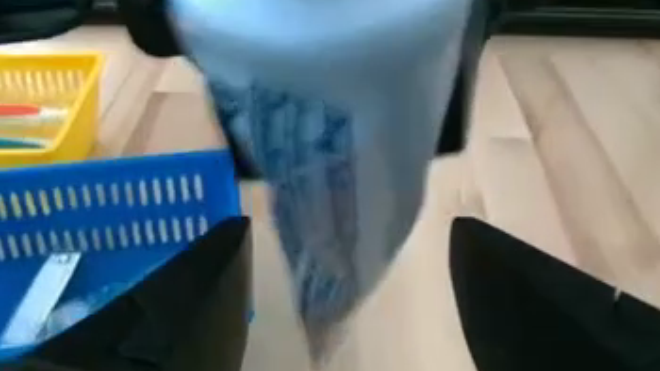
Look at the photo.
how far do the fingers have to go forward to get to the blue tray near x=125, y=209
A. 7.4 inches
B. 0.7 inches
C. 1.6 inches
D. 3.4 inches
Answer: A.
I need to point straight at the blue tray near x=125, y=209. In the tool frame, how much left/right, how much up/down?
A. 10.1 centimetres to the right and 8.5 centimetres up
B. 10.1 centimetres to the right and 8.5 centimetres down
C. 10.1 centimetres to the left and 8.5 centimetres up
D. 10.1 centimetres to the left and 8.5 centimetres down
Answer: D.
